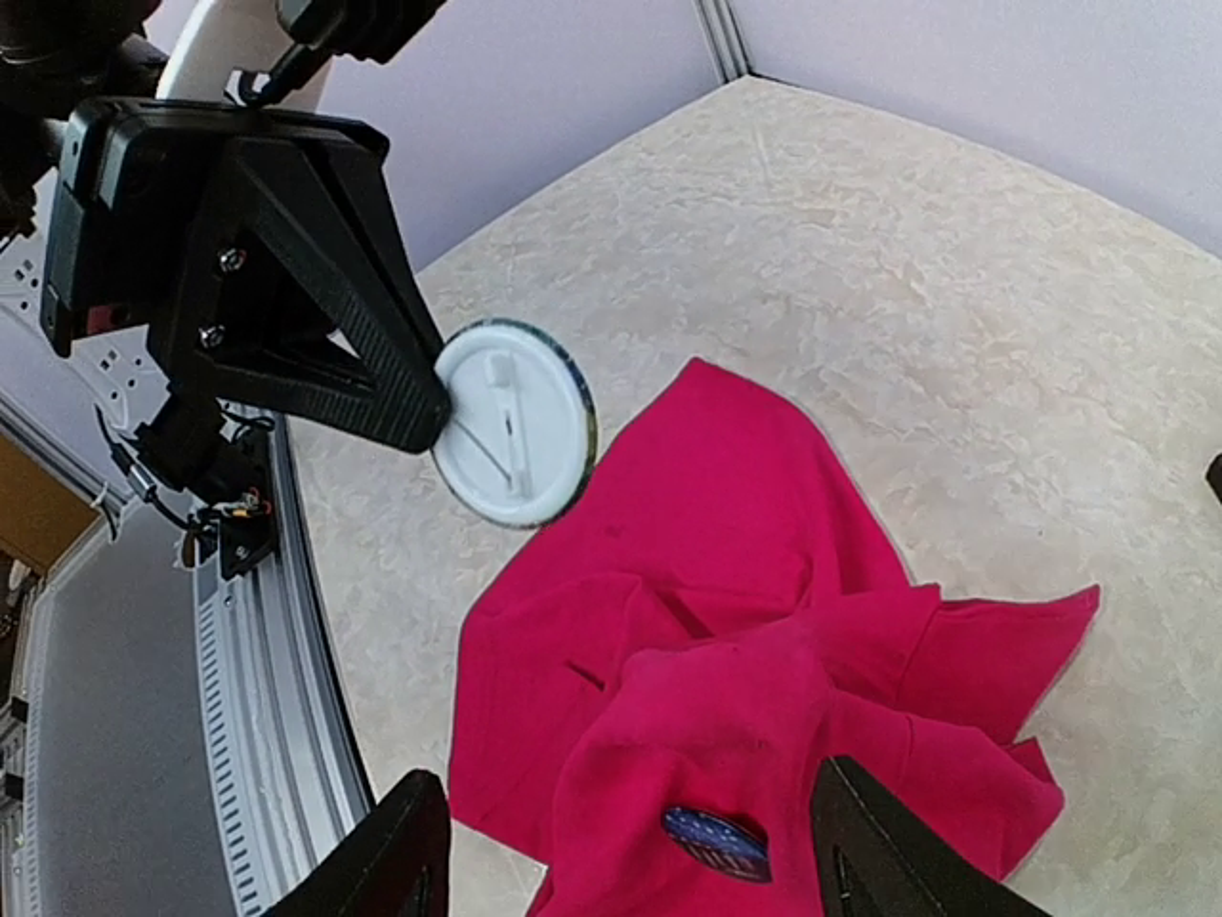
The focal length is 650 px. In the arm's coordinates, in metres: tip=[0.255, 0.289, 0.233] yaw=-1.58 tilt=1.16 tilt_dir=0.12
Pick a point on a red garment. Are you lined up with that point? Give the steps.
Red garment: at (669, 677)
Going straight down, the gripper lands at: (729, 852)
Error right in the picture: about -0.005 m
Error up in the picture: about 0.044 m
Picture right, in the arm's axes = (cos(yaw), sin(yaw)) = (cos(-1.58), sin(-1.58)) = (-0.009, -1.000)
Picture up, in the arm's axes = (-sin(yaw), cos(yaw)) = (1.000, -0.009)
Move = error right * picture right + error up * picture up = -0.005 * (-0.009, -1.000) + 0.044 * (1.000, -0.009) = (0.044, 0.005) m
Goal = tip + move = (0.255, 0.289) + (0.044, 0.005) = (0.299, 0.294) m
Distance to move = sqrt(0.044^2 + 0.005^2) = 0.044 m
Lined up (within 0.02 m)? 0.044 >= 0.02, so no
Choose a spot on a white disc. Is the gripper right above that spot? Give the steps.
White disc: at (516, 449)
Going straight down, the gripper lands at: (729, 852)
Error right in the picture: about -0.016 m
Error up in the picture: about 0.063 m
Picture right, in the arm's axes = (cos(yaw), sin(yaw)) = (cos(-1.58), sin(-1.58)) = (-0.009, -1.000)
Picture up, in the arm's axes = (-sin(yaw), cos(yaw)) = (1.000, -0.009)
Move = error right * picture right + error up * picture up = -0.016 * (-0.009, -1.000) + 0.063 * (1.000, -0.009) = (0.063, 0.015) m
Goal = tip + move = (0.255, 0.289) + (0.063, 0.015) = (0.318, 0.304) m
Distance to move = sqrt(0.063^2 + 0.015^2) = 0.065 m
Lined up (within 0.02 m)? 0.065 >= 0.02, so no
